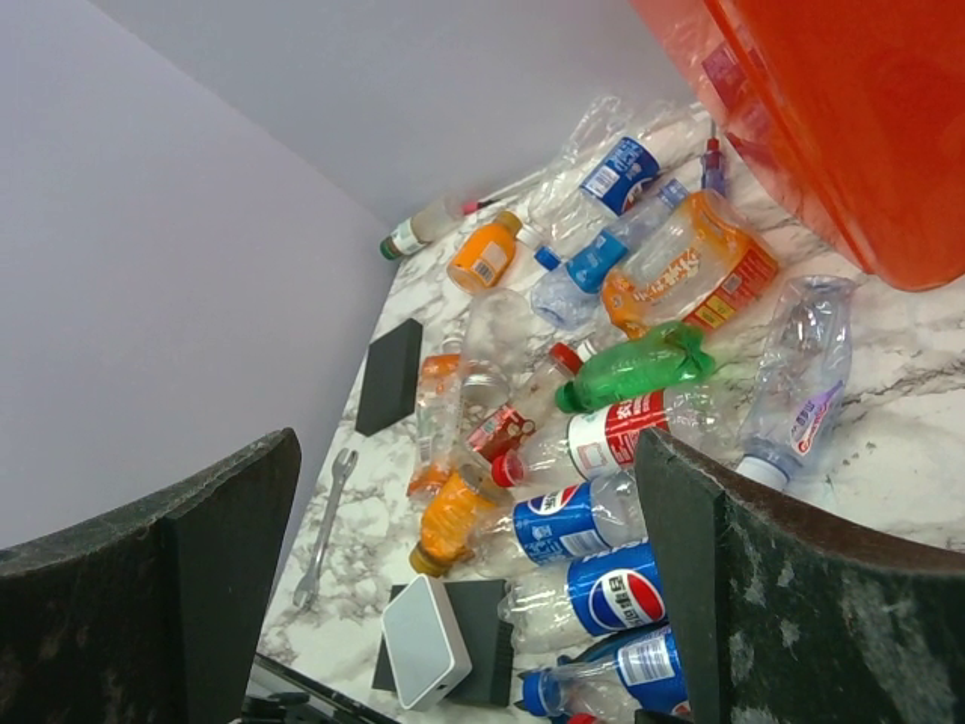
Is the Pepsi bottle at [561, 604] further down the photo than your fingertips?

Yes

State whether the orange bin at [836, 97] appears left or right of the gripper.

Right

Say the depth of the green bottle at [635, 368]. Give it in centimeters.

Approx. 50.2 centimetres

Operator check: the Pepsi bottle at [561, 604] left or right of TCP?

Right

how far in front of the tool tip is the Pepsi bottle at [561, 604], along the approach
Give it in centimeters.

Approx. 6.6 centimetres

